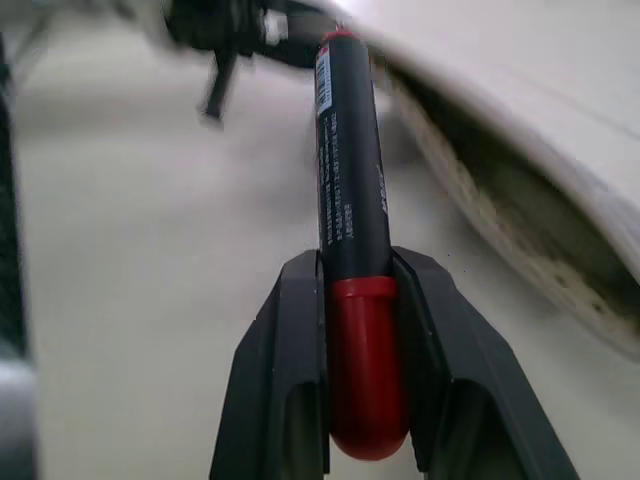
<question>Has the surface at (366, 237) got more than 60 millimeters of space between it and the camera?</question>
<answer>Yes</answer>
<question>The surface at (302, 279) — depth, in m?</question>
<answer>0.079 meters</answer>
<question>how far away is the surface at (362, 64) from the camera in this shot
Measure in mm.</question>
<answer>119 millimeters</answer>
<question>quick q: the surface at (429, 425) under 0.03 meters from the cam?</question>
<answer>No</answer>
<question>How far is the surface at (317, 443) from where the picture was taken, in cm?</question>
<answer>6.1 centimeters</answer>
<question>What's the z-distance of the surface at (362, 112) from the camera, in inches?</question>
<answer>4.3 inches</answer>
